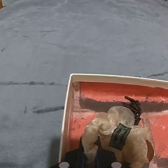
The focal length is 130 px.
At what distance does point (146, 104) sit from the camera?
0.540 ft

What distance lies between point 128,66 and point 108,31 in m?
0.12

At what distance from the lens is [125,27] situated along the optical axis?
0.32 meters

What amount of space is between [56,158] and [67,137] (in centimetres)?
2.8

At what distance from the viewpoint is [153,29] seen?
335mm

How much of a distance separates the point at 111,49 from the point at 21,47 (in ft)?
0.59

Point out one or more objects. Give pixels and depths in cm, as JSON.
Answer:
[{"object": "tray", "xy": [66, 102], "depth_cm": 12.5}, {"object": "cream scrunchie", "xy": [115, 133], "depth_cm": 11.3}]

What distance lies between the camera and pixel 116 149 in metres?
0.11

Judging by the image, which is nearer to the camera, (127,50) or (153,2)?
(127,50)

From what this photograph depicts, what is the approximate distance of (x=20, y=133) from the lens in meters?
0.13

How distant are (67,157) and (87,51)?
194 mm

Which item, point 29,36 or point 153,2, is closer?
point 29,36

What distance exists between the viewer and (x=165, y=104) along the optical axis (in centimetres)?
16.6

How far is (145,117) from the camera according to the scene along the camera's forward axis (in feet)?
0.50

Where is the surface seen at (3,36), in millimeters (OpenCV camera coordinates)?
(-213, -135, 289)

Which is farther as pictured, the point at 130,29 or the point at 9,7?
the point at 9,7

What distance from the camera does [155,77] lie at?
0.668 feet

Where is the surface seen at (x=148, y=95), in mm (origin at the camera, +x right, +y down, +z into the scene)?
(90, 14, 169)
